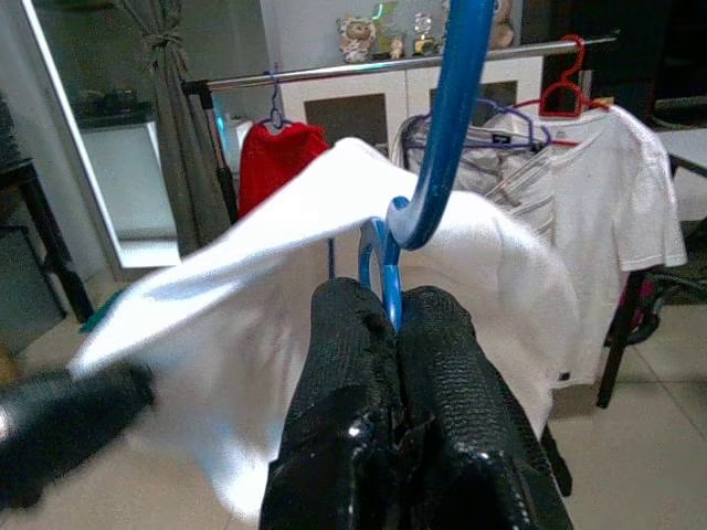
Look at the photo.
A string stretched from the spot at pixel column 642, row 251 to the spot at pixel column 423, row 201 would measure 833 mm.
The distance from the spot at pixel column 430, row 292 to the spot at pixel column 423, row 188 is 25 mm.
The photo places the spot at pixel column 423, row 188 at a depth of 66 mm.
From the lens, the spot at pixel column 423, row 201 is about 67 mm away.
The z-distance from the camera to the spot at pixel column 574, row 180 is 755 mm.
Comparing the spot at pixel column 430, row 292 and the spot at pixel column 213, row 82, the more distant object is the spot at pixel column 213, row 82.
